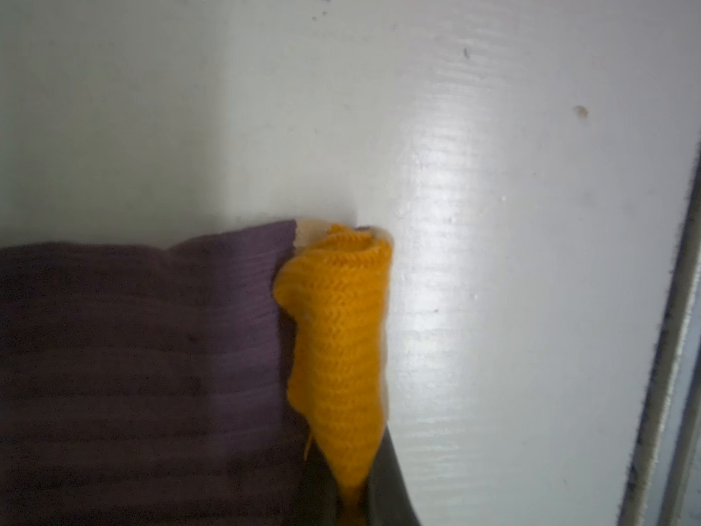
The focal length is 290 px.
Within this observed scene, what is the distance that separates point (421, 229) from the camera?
0.096 m

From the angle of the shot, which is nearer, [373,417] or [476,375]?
[373,417]

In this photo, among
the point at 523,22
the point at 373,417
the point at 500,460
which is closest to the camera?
the point at 373,417

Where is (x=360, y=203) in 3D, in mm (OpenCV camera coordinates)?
(3, -18, 93)

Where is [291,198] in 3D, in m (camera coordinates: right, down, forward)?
(-0.018, -0.019, 0.090)

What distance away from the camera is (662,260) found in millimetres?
109

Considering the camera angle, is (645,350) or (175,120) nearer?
(175,120)

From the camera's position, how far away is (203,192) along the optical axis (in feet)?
0.286

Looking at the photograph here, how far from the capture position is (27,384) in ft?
0.246

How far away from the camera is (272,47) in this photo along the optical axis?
83mm

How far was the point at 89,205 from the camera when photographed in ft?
0.277

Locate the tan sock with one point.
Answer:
(306, 231)

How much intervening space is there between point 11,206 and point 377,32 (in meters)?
0.113

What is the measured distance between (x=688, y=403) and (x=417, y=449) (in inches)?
4.48

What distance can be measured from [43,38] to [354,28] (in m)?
0.083

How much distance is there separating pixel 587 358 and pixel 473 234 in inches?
2.62

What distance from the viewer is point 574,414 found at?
0.114m

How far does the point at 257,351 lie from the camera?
8.1 centimetres
